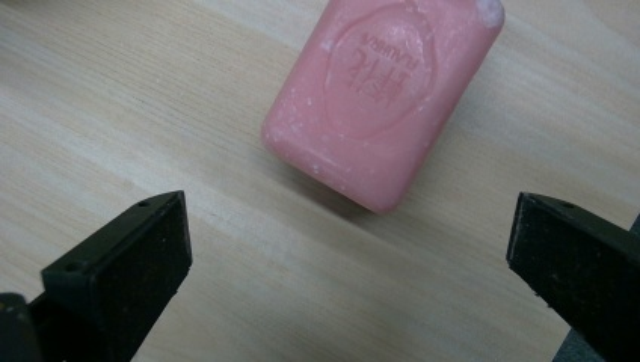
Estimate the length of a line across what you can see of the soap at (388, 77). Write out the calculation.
Physical size ≈ 5.3 cm
Opposite edges: (312, 33), (450, 114)
Size in the image = √((450 - 312)² + (114 - 33)²) = 160 px
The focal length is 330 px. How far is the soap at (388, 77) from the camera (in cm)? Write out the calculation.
Distance from the camera = focal length × physical size / size in the image = 330 × 5.3 / 160 = 10.9 cm
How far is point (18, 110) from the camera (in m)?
0.153
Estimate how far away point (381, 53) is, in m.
0.105
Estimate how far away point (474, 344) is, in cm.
13.4
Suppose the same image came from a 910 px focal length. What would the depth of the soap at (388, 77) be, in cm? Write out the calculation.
Distance from the camera = focal length × physical size / size in the image = 910 × 5.3 / 160 = 30.1 cm
